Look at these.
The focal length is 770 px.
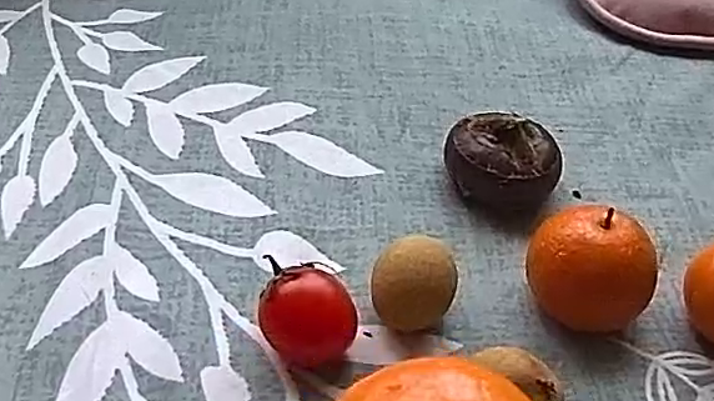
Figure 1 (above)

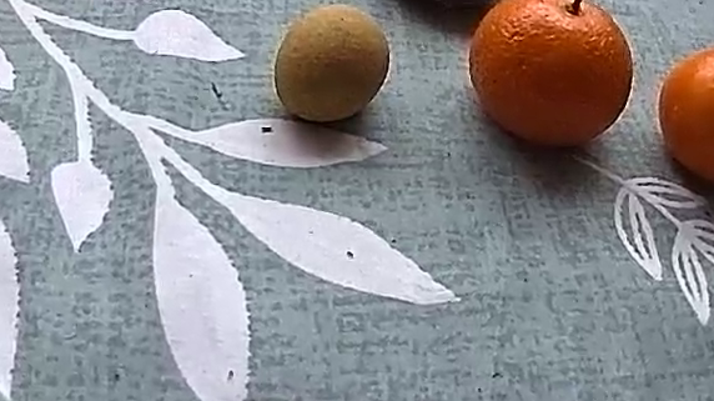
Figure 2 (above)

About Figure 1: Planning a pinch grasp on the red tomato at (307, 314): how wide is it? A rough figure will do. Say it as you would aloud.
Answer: Three centimetres
